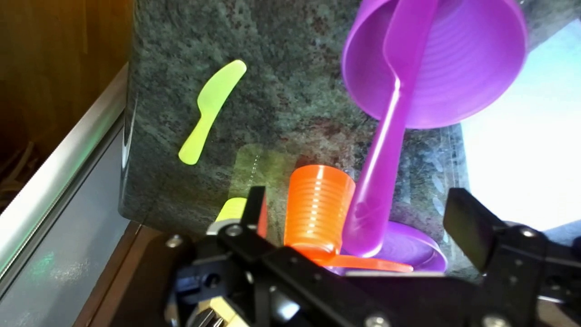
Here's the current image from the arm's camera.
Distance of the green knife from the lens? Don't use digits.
twelve inches
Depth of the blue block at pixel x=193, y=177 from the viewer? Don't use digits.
no blue block in view
